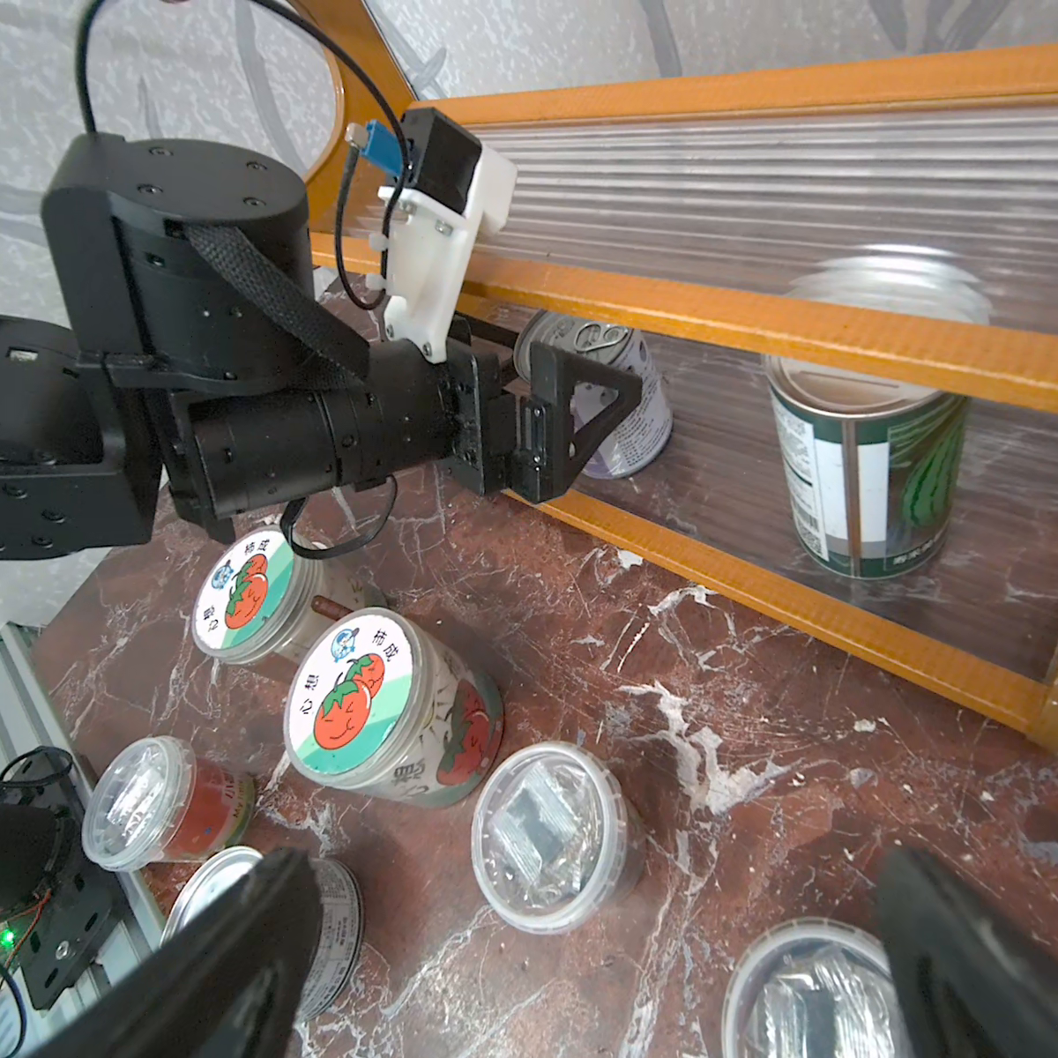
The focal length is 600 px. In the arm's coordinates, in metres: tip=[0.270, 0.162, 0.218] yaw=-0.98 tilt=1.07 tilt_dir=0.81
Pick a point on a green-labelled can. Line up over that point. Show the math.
Green-labelled can: pixel (869, 435)
Spot straight below the gripper: (778, 915)
Gap right in the picture ≈ 0.069 m
Gap up in the picture ≈ 0.132 m
Picture right, in the arm's axes = (cos(yaw), sin(yaw)) = (cos(-0.98), sin(-0.98)) = (0.557, -0.830)
Picture up, in the arm's axes = (-sin(yaw), cos(yaw)) = (0.830, 0.557)
Move = gap right * picture right + gap up * picture up = 0.069 * (0.557, -0.830) + 0.132 * (0.830, 0.557) = (0.148, 0.016) m
Target = tip + move = (0.270, 0.162) + (0.148, 0.016) = (0.418, 0.178) m
Length of the move = sqrt(0.148^2 + 0.016^2) = 0.149 m
Lined up to begin with (within 0.02 m)? 0.149 >= 0.02, so no
